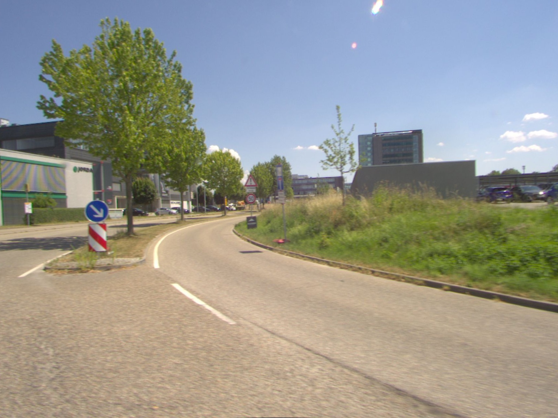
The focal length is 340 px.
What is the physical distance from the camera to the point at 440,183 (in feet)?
54.9

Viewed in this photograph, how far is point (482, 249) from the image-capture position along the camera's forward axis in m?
7.33

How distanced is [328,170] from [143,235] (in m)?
9.78

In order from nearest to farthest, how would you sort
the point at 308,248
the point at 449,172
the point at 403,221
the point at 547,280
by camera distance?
1. the point at 547,280
2. the point at 403,221
3. the point at 308,248
4. the point at 449,172

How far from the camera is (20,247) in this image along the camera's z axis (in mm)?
13825

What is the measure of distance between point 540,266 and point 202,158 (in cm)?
2699

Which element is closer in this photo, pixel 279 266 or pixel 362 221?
pixel 279 266

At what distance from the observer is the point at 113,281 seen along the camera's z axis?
24.0 ft

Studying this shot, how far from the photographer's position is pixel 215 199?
76028mm

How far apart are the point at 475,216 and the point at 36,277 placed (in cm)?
1054

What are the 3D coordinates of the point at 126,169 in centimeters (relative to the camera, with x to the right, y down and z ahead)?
(-743, -187, 1666)

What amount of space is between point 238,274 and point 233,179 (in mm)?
36375

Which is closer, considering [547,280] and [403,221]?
[547,280]

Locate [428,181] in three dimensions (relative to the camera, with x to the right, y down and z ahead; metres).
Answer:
(7.30, -1.29, 16.83)

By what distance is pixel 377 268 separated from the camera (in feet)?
26.0

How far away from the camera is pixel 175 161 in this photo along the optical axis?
30924 mm

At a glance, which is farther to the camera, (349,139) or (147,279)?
(349,139)

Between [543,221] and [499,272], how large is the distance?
9.39ft

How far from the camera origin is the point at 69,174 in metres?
39.3

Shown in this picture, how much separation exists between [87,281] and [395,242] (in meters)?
7.57

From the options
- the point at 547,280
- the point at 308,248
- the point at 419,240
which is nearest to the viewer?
the point at 547,280

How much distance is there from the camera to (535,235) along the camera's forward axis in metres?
7.41

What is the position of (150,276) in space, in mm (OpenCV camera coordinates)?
(-3025, 1514, 7969)
